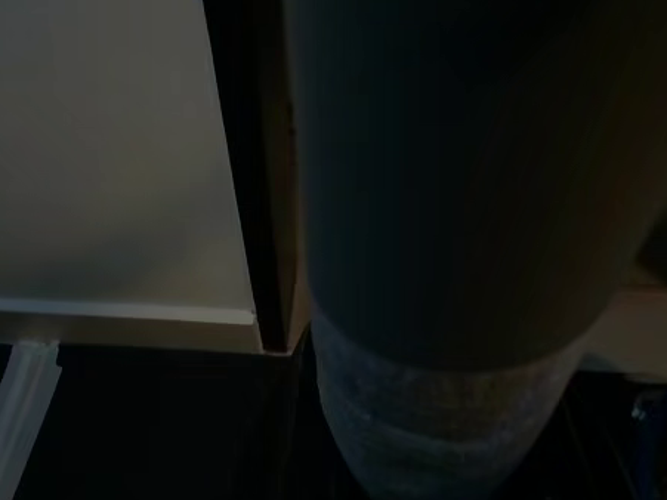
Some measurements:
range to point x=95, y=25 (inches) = 18.7
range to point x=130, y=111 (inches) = 21.3
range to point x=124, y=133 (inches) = 22.1
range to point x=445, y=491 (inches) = 2.5
